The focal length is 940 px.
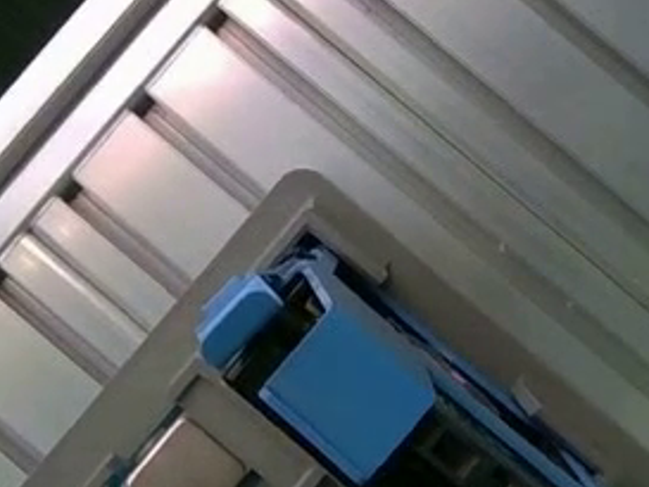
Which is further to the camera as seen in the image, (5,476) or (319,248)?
(5,476)

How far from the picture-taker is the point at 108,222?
338 mm

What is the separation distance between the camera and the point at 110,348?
0.338m

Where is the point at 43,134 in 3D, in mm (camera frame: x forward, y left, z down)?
(342, 100, -40)

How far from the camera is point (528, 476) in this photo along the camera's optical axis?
0.189m

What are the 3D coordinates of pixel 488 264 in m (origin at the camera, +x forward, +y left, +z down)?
(0.330, -0.058, 0.007)

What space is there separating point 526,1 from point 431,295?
0.359 ft

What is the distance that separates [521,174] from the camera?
0.328 meters

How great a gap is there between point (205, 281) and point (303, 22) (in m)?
0.097

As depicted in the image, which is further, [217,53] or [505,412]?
[217,53]

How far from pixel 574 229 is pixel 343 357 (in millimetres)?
175

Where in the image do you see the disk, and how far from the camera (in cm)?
[350,390], 17.6 cm

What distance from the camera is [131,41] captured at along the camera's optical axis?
1.110 feet

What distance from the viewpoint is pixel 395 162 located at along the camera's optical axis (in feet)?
1.083

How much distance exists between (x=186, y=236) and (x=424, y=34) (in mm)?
110

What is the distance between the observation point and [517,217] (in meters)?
0.330

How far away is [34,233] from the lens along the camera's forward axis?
339 mm

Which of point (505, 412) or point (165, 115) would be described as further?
point (165, 115)
